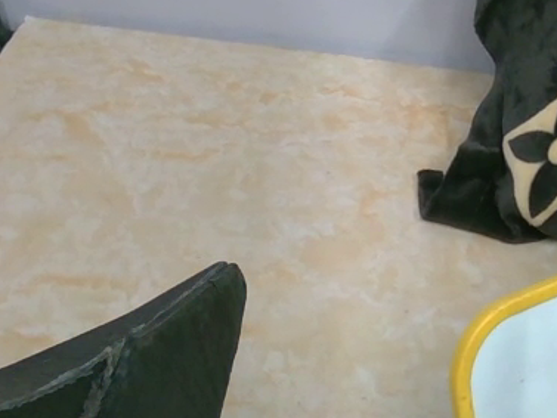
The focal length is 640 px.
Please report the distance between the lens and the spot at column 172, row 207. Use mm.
566
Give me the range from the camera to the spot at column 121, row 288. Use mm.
511
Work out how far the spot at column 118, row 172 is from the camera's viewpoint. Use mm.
592
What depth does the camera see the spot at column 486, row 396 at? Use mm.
207
